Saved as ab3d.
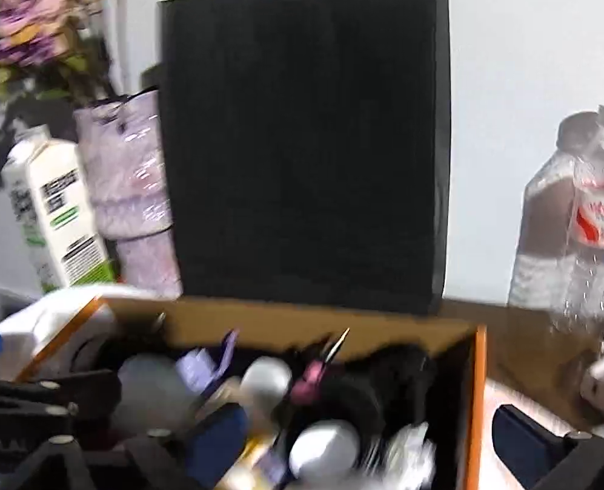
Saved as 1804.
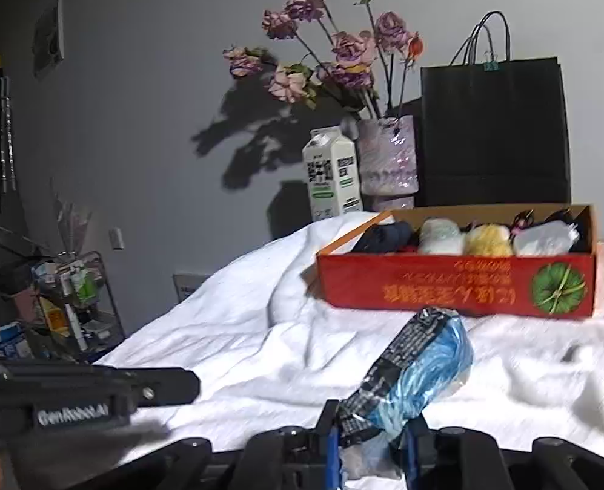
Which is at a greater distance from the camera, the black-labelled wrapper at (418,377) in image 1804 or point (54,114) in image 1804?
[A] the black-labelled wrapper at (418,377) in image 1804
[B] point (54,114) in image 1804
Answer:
B
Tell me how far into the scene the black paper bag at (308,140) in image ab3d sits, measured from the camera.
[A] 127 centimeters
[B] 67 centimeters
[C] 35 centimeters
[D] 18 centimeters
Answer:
C
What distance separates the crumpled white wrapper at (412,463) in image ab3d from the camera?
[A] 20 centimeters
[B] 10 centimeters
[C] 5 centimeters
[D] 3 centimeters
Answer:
A
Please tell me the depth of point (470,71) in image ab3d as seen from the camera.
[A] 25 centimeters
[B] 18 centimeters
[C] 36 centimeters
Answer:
C
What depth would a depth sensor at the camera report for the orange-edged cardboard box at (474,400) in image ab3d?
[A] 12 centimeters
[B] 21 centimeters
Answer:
B
